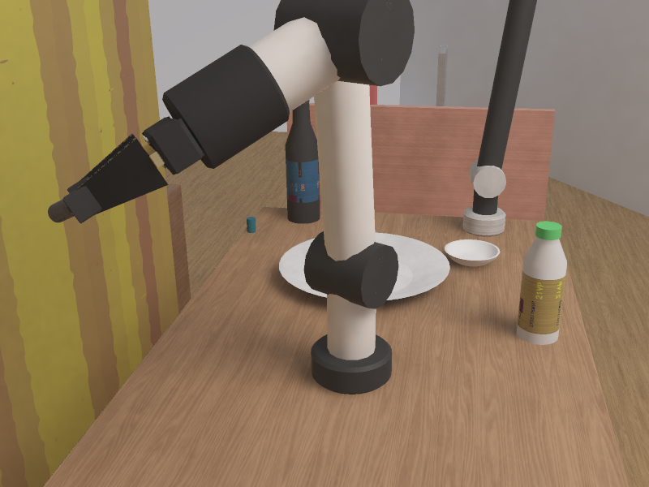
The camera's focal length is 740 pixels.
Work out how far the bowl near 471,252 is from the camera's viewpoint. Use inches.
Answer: About 47.3 in.
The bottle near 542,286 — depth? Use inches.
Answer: That's 35.7 in.
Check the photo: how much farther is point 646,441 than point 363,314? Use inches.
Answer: About 54.7 in.
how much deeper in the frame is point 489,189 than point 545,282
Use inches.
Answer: 13.5 in.
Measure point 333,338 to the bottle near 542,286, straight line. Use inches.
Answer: That's roughly 10.6 in.
